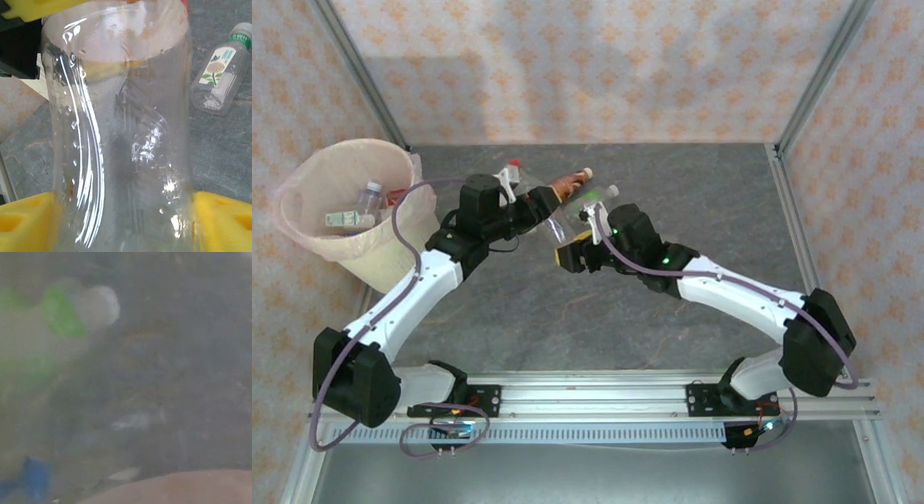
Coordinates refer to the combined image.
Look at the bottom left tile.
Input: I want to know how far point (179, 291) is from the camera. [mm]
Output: Point (179, 291) sits about 534 mm away.
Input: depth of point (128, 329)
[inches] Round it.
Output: Looks like 18 in.
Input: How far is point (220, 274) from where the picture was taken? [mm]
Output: It's roughly 606 mm from the lens.
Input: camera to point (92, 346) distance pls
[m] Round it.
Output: Point (92, 346) sits about 0.42 m away.
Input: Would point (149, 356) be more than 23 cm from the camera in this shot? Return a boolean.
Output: true
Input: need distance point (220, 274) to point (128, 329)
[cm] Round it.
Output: approx 21 cm
